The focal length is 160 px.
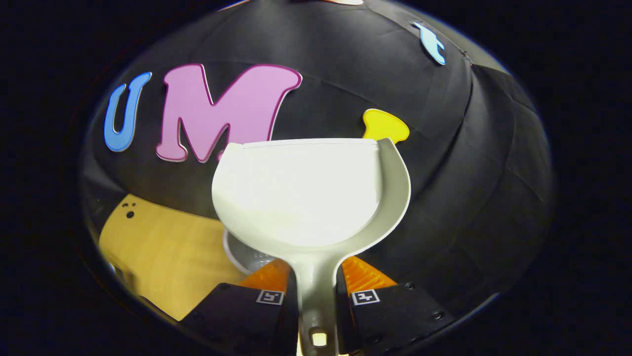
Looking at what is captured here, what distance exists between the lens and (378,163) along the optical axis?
0.167m

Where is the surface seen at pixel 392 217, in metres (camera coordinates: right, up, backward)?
(0.068, -0.036, -0.128)

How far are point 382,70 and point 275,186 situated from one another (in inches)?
11.57

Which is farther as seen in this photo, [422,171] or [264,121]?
[422,171]

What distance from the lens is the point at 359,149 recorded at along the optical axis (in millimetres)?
170

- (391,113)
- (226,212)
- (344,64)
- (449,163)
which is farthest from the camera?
(449,163)

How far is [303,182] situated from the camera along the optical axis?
0.163m

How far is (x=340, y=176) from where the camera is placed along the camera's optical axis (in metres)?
0.164

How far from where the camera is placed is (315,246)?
0.449ft

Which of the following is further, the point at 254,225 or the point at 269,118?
the point at 269,118

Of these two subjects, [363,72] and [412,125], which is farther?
[412,125]

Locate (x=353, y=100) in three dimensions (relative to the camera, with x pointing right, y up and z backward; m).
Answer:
(0.064, 0.164, -0.240)

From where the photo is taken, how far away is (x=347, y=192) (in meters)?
0.159

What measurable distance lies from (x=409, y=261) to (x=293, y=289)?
0.668 metres

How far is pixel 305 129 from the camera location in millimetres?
262

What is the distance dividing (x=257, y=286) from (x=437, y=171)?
0.535 meters

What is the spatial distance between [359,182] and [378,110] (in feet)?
0.646

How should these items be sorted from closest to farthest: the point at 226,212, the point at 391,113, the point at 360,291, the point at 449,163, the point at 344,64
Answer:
the point at 360,291 → the point at 226,212 → the point at 344,64 → the point at 391,113 → the point at 449,163

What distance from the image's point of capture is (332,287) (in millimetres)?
83

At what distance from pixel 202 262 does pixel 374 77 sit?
0.626 m

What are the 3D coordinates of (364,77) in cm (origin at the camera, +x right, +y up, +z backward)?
(8.3, 20.9, -21.2)

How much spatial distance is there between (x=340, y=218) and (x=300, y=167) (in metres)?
0.072

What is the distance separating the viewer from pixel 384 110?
26.1cm
